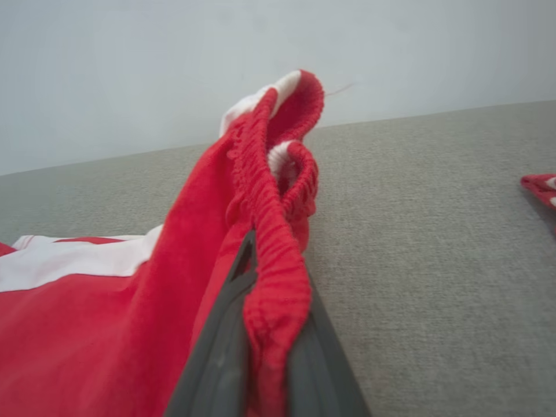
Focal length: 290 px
So how far is pixel column 455, row 118 from pixel column 501, row 393?
(A) 0.67 m
(B) 0.25 m
(C) 0.41 m
-> B
i need the depth for pixel column 455, row 118
(A) 0.28 m
(B) 0.08 m
(C) 0.18 m
(D) 0.12 m
-> A
How far away from the viewer does pixel column 351, row 180 sit?
(A) 0.22 m
(B) 0.45 m
-> A
distance from camera to pixel column 486, row 60?
(A) 0.61 m
(B) 1.08 m
(C) 0.35 m
(D) 1.90 m
-> C
Camera-to-pixel column 168, row 91 range?
(A) 0.81 m
(B) 0.44 m
-> B
From where this photo was taken, how far away is pixel column 527, row 224?
(A) 0.59 m
(B) 0.16 m
(C) 0.25 m
(D) 0.38 m
-> B
